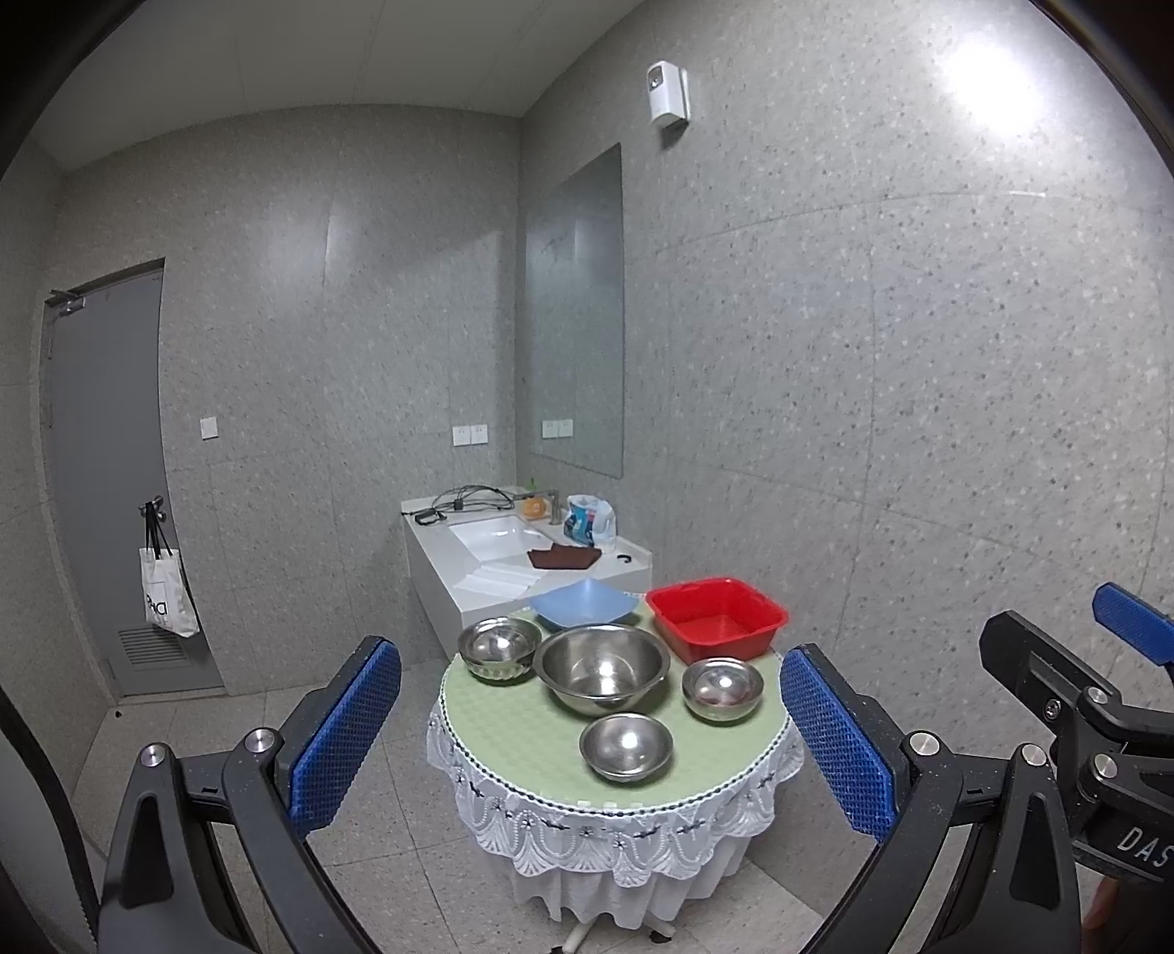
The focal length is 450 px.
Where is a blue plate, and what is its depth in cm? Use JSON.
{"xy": [588, 601], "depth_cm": 85.1}
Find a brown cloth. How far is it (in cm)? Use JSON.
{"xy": [560, 558], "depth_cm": 126.2}
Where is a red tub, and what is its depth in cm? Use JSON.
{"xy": [703, 617], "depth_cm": 86.3}
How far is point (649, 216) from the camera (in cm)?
109.6
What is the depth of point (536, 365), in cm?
175.2
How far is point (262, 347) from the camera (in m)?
1.276
